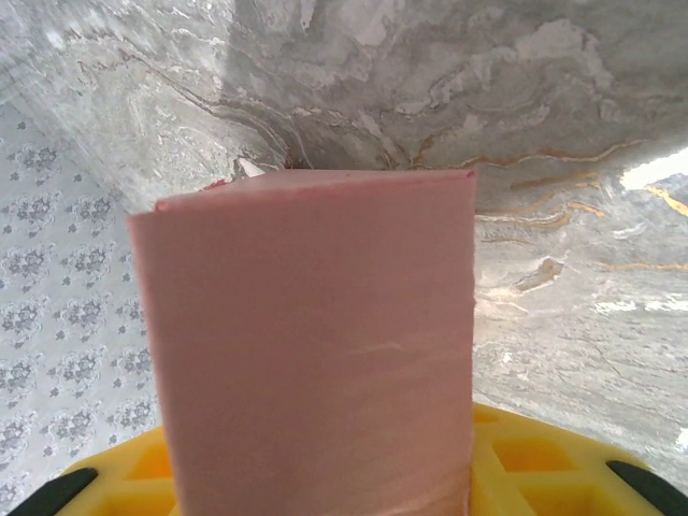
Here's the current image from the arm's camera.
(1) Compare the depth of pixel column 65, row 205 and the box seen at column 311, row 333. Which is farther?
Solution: Pixel column 65, row 205.
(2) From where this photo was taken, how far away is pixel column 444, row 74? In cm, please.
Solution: Approximately 10.0 centimetres.
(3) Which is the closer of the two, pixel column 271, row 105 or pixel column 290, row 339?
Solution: Pixel column 290, row 339.
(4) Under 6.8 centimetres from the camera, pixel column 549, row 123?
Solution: No.
